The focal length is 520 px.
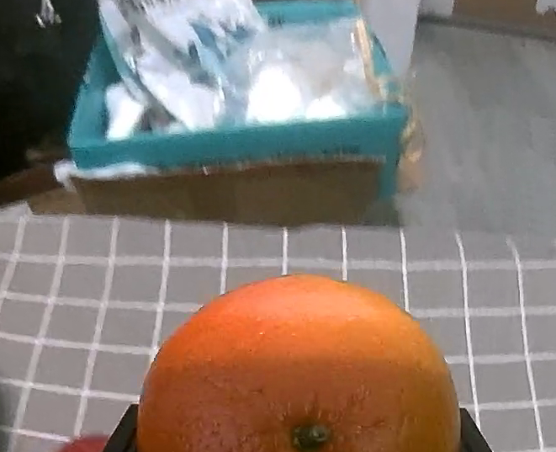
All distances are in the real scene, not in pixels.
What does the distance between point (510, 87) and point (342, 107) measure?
96.5 cm

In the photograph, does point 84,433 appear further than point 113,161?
No

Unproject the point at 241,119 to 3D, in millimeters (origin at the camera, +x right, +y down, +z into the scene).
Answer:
(-38, -113, 539)

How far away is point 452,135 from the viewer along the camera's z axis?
1105 millimetres

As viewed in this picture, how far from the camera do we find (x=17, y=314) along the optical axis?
0.329 meters

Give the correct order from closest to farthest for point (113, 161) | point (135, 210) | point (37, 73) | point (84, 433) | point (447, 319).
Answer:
point (84, 433) < point (447, 319) < point (113, 161) < point (135, 210) < point (37, 73)

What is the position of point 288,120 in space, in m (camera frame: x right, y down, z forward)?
(0.010, -0.104, 0.505)

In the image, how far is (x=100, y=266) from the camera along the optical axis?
0.353 m

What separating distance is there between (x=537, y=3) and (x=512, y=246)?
1.509m

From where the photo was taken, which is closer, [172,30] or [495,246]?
[495,246]

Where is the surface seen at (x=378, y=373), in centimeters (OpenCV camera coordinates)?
(1.7, 2.4, 8.3)

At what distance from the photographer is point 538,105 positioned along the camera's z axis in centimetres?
121.7

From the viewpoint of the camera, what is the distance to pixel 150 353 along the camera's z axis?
0.318m

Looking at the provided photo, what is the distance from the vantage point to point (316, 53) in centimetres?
52.4

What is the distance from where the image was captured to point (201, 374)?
85mm

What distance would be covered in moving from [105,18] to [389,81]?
1.002 feet

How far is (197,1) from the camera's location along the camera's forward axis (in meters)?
0.582

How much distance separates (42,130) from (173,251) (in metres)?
0.680

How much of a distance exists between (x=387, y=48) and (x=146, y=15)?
2.492 feet

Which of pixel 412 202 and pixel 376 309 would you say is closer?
pixel 376 309

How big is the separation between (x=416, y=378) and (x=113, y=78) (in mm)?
642

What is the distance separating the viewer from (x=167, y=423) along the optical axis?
0.084 m

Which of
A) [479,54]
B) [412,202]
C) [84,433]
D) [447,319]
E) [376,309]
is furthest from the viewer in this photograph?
[479,54]
